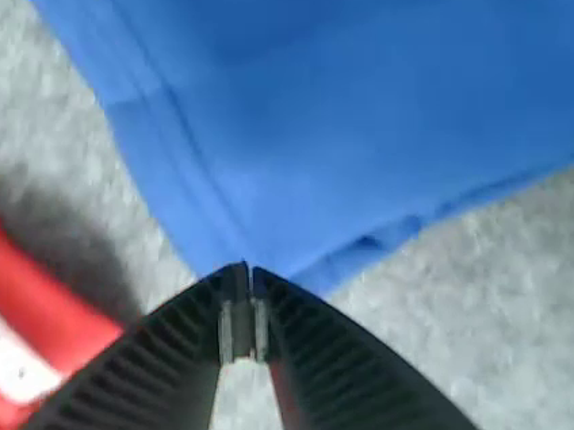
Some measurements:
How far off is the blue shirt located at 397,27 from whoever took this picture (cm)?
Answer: Looks like 15.8 centimeters.
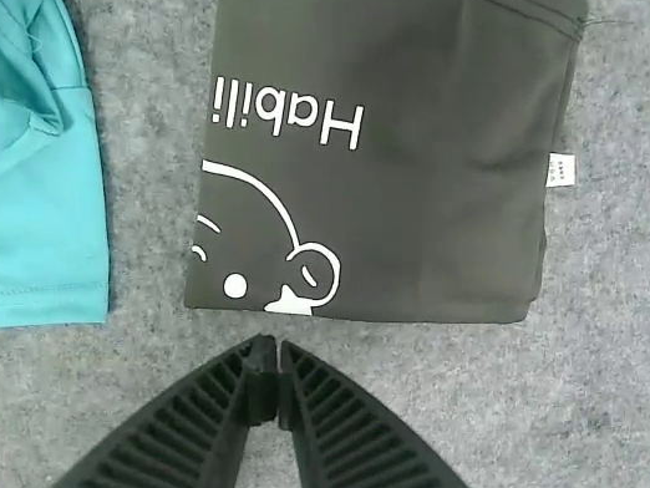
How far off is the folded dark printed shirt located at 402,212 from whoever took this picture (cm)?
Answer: Looks like 25.4 centimeters.
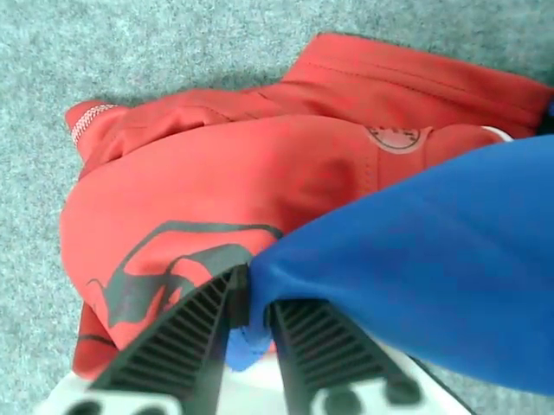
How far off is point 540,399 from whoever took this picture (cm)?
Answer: Looks like 18.2 centimeters.
